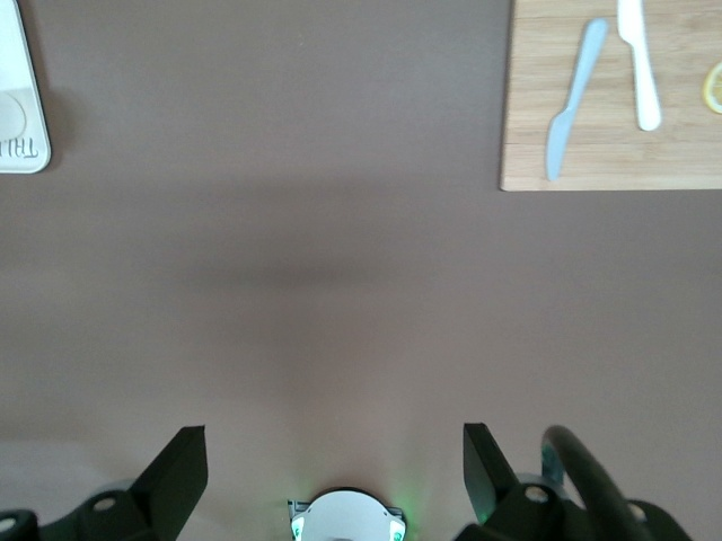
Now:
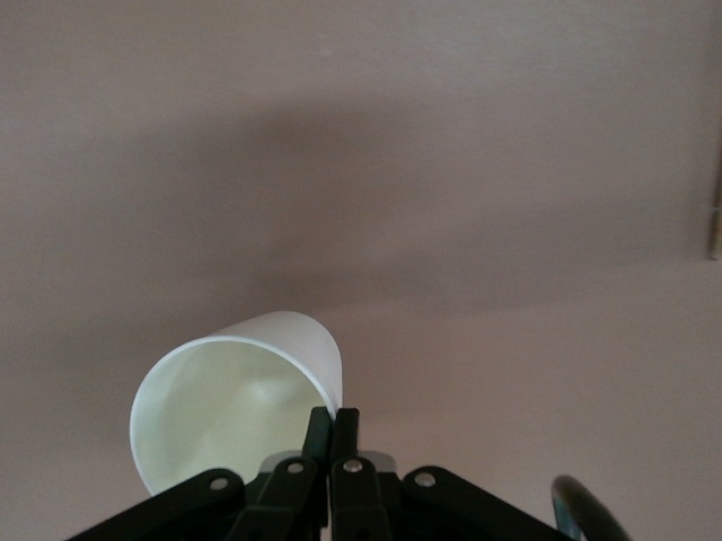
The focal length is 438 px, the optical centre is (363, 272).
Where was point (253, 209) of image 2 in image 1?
[251, 123]
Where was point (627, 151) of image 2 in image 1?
[454, 119]
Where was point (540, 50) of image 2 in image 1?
[411, 59]
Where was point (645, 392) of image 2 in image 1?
[467, 272]
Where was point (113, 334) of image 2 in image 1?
[152, 192]
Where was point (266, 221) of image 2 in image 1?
[257, 132]
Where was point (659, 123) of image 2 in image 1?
[470, 106]
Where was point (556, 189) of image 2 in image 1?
[417, 136]
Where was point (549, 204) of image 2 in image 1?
[413, 144]
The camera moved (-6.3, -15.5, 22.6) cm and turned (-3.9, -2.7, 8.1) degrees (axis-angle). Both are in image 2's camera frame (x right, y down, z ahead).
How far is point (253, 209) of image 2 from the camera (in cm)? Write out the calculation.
Same point in image 1: (251, 123)
Lens distortion: small
With the camera's turn undone = (251, 123) rotated by (3.9, 2.7, -8.1) degrees = (248, 107)
Parallax in y = 107 - 209 = -102 px
Pixels from centre = 107 - 272 = -165 px
Depth = (focal length * move down - pixels from centre * move ahead) / parallax = (438 * (-15.5) - (-165) * 22.6) / (-102) = (-6789 - (-3729)) / (-102) = -3060 / (-102) = 30.0 cm
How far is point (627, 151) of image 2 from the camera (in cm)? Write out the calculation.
Same point in image 1: (454, 119)
Lens distortion: small
With the camera's turn undone = (454, 119) rotated by (3.9, 2.7, -8.1) degrees = (453, 70)
Parallax in x = 453 - 627 = -174 px
Pixels from centre = 453 - 363 = 90 px
Depth = (focal length * move right - pixels from centre * move ahead) / parallax = (438 * (-6.3) - 90 * 22.6) / (-174) = (-2759.4 - 2034) / (-174) = -4793.4 / (-174) = 27.5 cm
